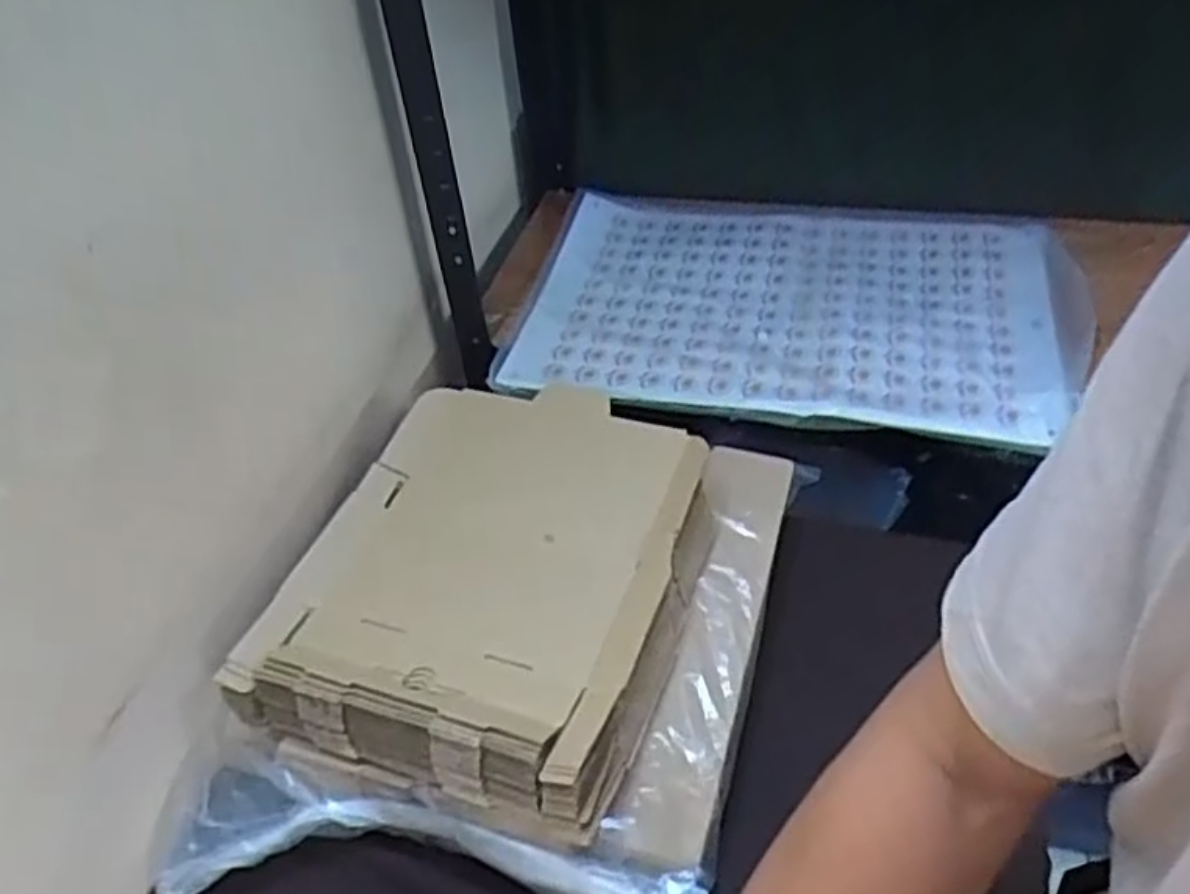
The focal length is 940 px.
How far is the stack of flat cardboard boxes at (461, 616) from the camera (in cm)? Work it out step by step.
Edge pixels: (573, 386), (397, 789)
Actual span: about 31.2 cm
Span in the image = sqrt((573 - 397)^2 + (789 - 386)^2) = 440 px
Depth = focal length * actual span / span in the image = 940 * 31.2 / 440 = 66.7 cm
